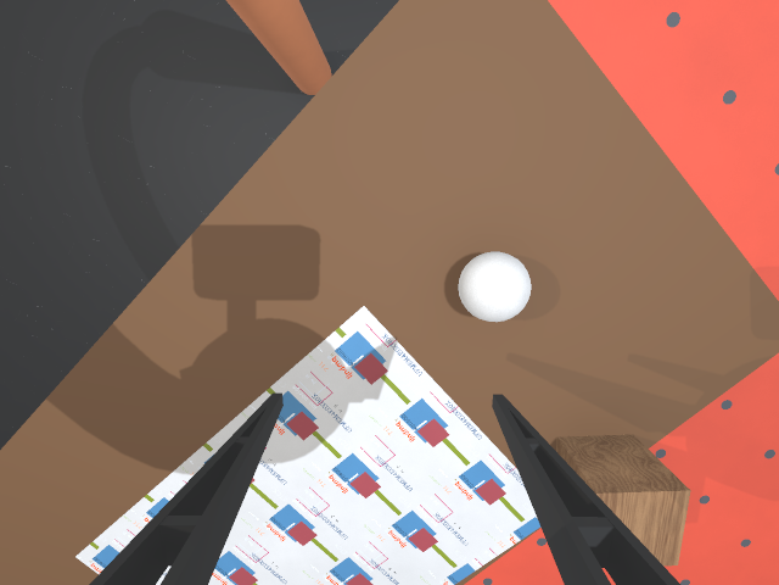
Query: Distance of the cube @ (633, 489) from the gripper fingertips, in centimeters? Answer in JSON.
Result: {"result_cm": 18.0}
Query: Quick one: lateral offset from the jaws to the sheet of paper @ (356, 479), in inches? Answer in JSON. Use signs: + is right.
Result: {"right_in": -0.9}
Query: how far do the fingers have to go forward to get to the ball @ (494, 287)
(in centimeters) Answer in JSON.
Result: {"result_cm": 8.1}
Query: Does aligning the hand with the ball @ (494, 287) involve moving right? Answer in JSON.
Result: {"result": true}
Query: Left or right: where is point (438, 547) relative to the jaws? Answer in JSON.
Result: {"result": "right"}
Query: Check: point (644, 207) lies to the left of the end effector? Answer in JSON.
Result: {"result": false}
